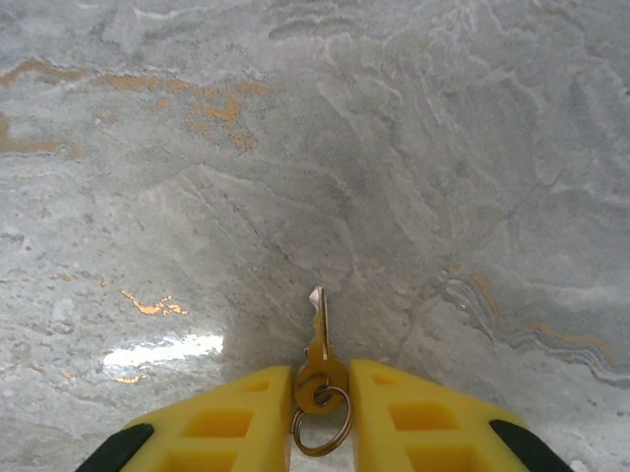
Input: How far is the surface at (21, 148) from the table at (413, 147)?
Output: 8.7 cm.
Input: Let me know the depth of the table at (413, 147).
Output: 8.2 cm.
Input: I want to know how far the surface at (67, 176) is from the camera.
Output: 8.6 cm.
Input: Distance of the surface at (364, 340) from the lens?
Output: 9.2 cm.
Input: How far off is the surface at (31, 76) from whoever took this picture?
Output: 8.2 cm.
